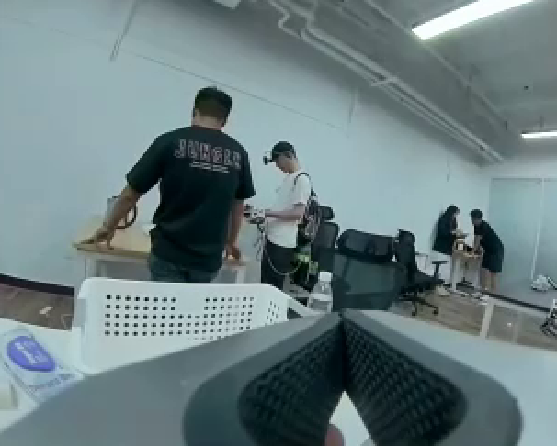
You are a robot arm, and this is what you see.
Which of these is closer to the viewer: point (111, 230) or point (98, 199)?
point (111, 230)
For this image, determine the depth of point (385, 63). No need to be exact.
3.0 meters
Tell which is farther away: point (543, 0) or point (500, 224).
point (500, 224)
Is point (473, 188) or is point (353, 149) the farther one from the camera?
point (473, 188)
how far is it point (473, 188) to point (98, 199)
No need to be exact.
6.1 meters
Could you work out the distance between point (111, 230) and point (543, 0)? No need to be exact.
4.3 meters
